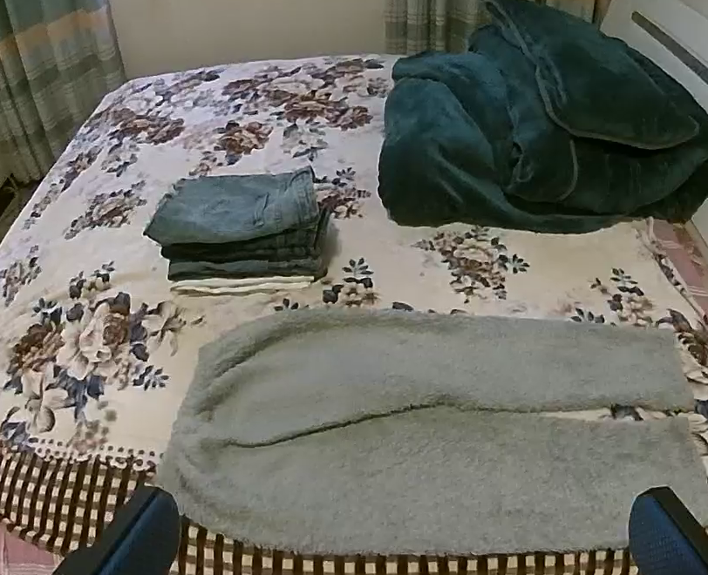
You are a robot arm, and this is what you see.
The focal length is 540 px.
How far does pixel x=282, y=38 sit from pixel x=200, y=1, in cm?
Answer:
42.2 centimeters
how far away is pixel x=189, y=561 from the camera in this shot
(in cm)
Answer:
72.8 centimeters
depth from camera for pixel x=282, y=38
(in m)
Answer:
2.215 meters
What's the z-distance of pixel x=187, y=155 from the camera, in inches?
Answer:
60.8 inches
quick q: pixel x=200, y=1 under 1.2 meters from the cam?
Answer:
no
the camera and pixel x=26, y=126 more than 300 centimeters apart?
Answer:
no
